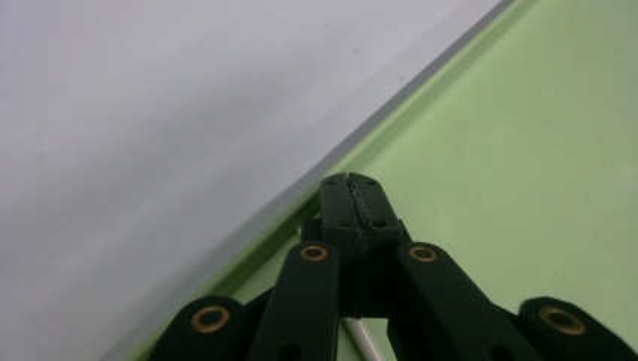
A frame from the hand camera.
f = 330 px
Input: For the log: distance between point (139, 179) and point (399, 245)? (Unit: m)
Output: Estimated: 0.093 meters.
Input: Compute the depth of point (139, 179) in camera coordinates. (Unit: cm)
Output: 11.5 centimeters or so.
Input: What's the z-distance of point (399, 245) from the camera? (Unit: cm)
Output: It's roughly 7.4 centimeters from the lens.
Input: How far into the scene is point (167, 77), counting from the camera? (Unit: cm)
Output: Around 13.1 centimeters.
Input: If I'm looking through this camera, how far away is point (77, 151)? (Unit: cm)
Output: About 11.5 centimeters from the camera.
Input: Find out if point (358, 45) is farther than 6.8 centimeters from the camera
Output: yes
